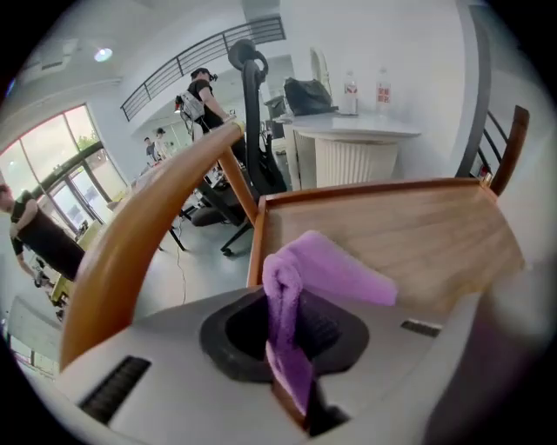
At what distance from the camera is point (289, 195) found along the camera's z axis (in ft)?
0.731

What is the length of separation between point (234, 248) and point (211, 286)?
32.9 centimetres

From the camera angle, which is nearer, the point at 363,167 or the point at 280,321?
the point at 280,321

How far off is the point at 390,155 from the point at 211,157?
1.462ft

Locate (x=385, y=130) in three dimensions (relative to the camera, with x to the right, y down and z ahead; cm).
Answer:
(22.4, -19.0, 19.7)

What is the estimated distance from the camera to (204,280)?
0.833 metres

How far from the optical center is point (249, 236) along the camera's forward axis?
3.386 ft

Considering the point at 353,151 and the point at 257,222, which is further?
the point at 353,151

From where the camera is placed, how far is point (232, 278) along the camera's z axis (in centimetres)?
81.0

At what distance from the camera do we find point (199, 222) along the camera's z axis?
651 millimetres

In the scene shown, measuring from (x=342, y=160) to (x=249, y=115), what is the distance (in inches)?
14.12

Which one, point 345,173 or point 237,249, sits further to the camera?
point 237,249

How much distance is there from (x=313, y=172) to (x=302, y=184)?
174 millimetres

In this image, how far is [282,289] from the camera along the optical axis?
0.300ft

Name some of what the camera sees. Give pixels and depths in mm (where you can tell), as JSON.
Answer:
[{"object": "black office chair", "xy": [253, 114], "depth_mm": 391}, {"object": "handle", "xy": [130, 234]}]

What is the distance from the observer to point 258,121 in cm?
41.8

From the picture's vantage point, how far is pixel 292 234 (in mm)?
185

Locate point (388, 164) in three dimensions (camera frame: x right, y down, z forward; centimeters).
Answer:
(33.1, -17.1, 31.2)
